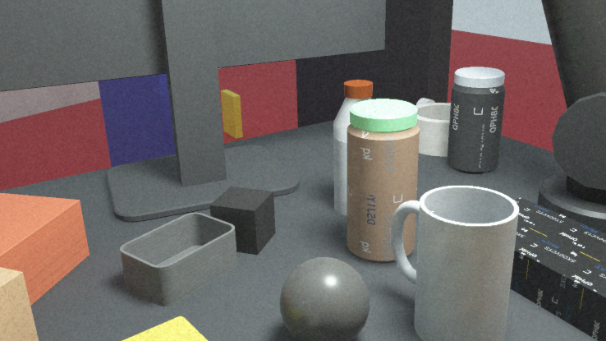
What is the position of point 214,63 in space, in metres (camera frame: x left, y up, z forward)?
(0.101, 0.122, 0.679)

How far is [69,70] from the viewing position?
25.54 inches

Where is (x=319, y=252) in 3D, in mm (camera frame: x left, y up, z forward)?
(-16, -80, 580)

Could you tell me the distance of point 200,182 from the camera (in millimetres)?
722

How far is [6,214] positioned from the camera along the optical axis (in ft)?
1.76

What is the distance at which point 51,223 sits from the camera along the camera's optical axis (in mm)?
527

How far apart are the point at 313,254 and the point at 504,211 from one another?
202 millimetres

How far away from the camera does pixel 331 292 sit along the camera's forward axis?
0.41m

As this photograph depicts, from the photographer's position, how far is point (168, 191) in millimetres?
706

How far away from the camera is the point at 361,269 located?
1.799 feet

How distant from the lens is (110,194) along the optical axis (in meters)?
0.71

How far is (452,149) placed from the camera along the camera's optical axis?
755 mm

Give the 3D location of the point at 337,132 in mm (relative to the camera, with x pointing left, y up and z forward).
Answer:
(-37, 40, 628)

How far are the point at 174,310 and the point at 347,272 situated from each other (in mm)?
161

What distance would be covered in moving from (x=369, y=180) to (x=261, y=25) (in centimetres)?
28.2
